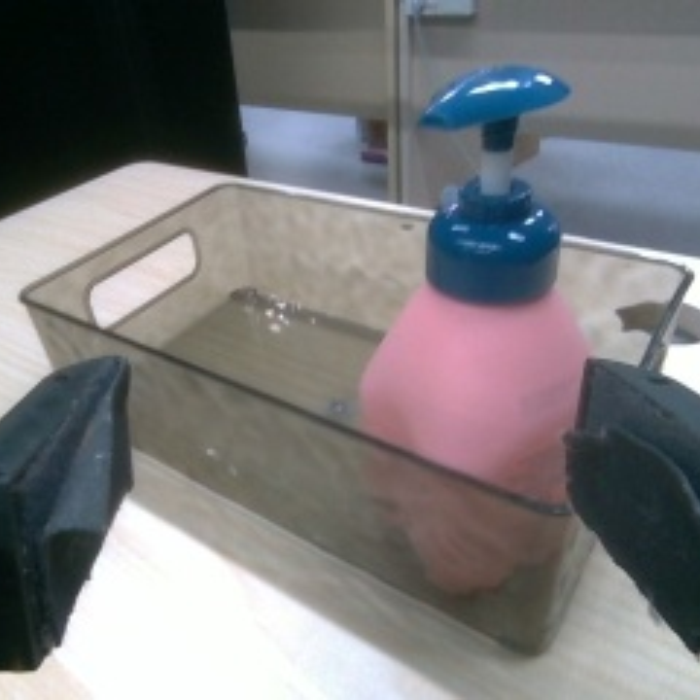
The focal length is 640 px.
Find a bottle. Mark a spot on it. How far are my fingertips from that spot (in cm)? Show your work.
Where the fingertips would meet: at (340, 386), depth ≈ 11.2 cm
Bottle: at (473, 371), depth ≈ 18.0 cm
Ahead = object depth − fingertip depth = 18.0 − 11.2 = 6.8 cm
Right of the fingertips ≈ 4.3 cm
Down from the fingertips ≈ 0.0 cm
Straight-line distance = √(ahead² + right² + down²) = √(6.8² + 4.3² + 0.0²) = 8.0 cm
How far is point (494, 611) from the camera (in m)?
0.210
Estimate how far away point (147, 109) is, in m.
1.494
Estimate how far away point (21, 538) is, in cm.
6.6
